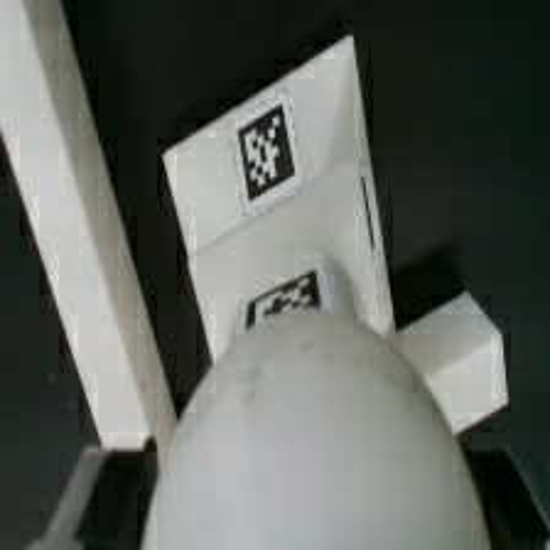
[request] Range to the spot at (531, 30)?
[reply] 17.5 cm.
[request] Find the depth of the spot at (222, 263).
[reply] 12.1 cm.
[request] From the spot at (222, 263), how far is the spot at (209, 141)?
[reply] 5.6 cm.
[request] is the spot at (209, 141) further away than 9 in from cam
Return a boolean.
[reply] False
